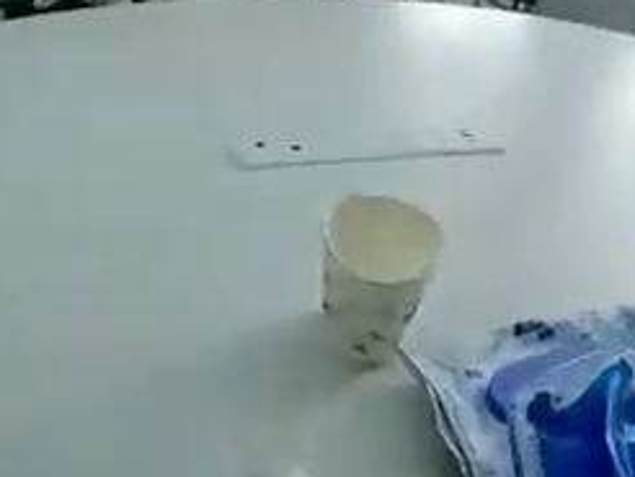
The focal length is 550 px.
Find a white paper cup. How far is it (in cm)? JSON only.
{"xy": [378, 235], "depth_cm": 30.2}
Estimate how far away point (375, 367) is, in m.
0.324
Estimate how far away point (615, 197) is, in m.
0.507
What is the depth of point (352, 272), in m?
0.268
